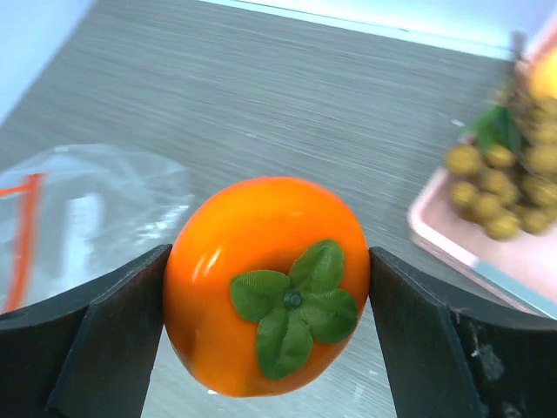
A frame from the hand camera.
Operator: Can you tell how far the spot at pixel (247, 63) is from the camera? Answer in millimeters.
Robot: Roughly 527 mm.
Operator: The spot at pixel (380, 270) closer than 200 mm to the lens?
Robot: Yes
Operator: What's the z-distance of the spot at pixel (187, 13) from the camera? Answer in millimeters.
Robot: Roughly 601 mm from the viewpoint.
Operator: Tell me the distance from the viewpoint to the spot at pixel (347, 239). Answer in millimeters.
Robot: 122 mm from the camera.
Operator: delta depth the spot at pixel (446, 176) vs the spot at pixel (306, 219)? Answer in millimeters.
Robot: Roughly 198 mm.
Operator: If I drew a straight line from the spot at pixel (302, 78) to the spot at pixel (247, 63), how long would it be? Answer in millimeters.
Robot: Estimated: 97 mm.
